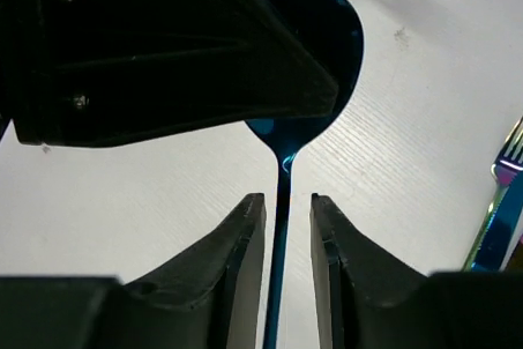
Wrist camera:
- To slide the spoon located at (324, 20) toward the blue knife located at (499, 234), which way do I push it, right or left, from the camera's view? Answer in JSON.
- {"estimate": "right"}
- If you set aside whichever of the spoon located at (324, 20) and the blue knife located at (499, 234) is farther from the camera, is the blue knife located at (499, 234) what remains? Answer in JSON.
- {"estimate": "no"}
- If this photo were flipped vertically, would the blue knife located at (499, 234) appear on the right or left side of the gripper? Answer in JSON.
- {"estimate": "right"}
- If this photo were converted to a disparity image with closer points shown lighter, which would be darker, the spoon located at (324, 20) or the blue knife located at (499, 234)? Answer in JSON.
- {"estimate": "the blue knife"}
